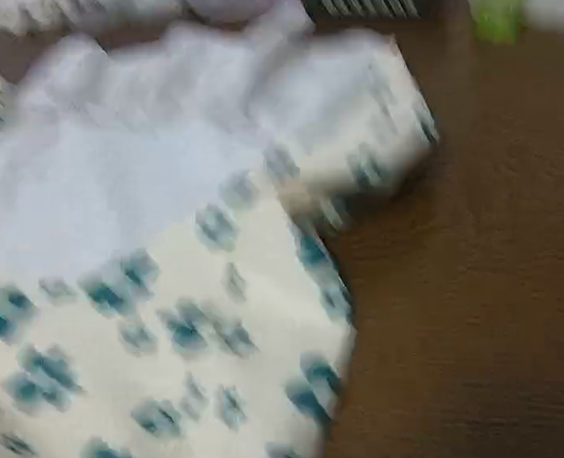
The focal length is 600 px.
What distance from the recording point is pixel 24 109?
365 millimetres

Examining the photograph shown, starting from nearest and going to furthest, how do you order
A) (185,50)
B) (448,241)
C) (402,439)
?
(402,439)
(448,241)
(185,50)

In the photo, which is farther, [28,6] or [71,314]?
[28,6]

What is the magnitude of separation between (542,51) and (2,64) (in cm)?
46.4

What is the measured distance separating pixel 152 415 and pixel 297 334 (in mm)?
59

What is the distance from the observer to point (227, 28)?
1.531 feet

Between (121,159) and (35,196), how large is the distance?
51 mm

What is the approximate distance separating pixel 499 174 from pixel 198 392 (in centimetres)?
18.1

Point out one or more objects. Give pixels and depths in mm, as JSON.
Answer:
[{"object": "dress", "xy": [25, 362], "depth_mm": 218}]

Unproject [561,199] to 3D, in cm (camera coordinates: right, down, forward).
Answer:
(13.3, -1.9, 26.6)

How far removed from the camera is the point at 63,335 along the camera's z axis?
0.738ft

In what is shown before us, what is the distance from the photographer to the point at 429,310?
8.93 inches

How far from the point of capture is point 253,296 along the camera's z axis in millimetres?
221

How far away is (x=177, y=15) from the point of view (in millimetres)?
509

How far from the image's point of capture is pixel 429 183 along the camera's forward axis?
0.284 m

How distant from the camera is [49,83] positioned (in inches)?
14.91

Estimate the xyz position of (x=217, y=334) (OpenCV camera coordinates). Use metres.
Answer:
(-0.023, 0.038, 0.215)

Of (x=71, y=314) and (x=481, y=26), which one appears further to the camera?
(x=481, y=26)
